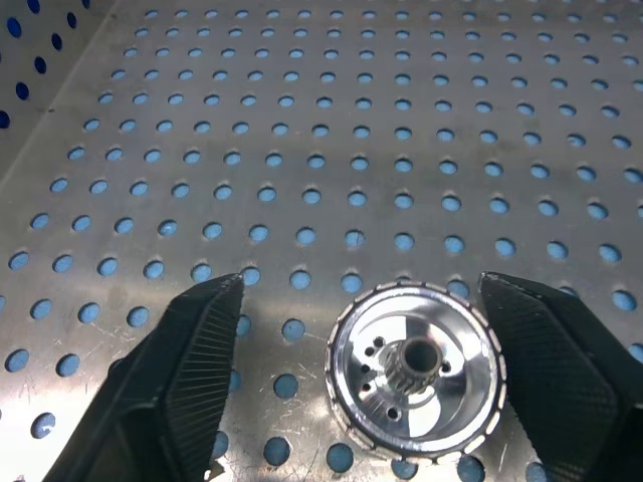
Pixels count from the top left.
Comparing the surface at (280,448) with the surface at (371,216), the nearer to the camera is the surface at (280,448).
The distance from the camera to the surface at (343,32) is 8 inches.
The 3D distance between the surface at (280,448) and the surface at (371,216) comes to 3 inches.
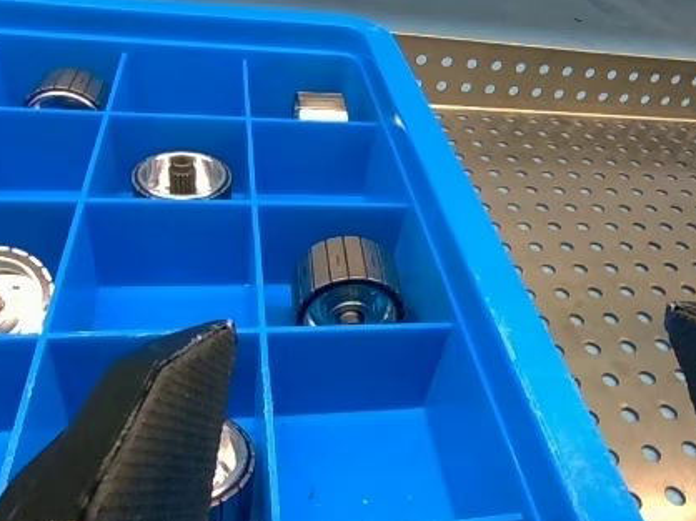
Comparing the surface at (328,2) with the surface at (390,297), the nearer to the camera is the surface at (390,297).
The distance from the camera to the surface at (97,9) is 11 inches.
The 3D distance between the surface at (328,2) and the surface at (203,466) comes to 18 inches.
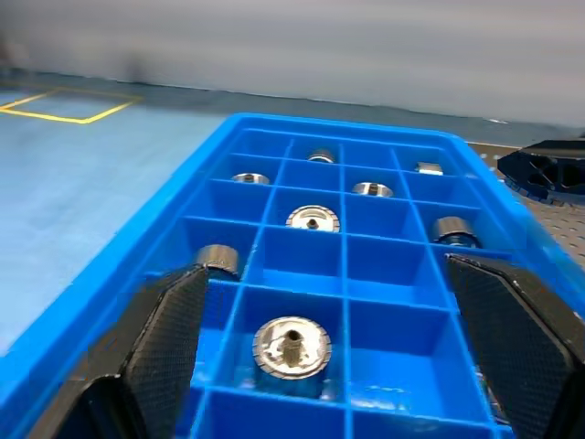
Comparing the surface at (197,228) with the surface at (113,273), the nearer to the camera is the surface at (113,273).
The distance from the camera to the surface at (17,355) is 5 inches.
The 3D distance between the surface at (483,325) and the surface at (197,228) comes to 7 inches.
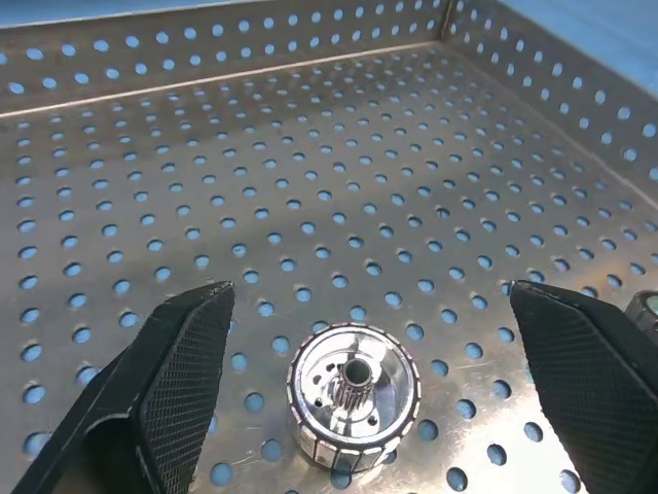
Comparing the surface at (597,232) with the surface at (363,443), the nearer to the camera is the surface at (363,443).
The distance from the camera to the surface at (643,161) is 10 inches.
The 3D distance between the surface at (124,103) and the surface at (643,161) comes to 14 inches.
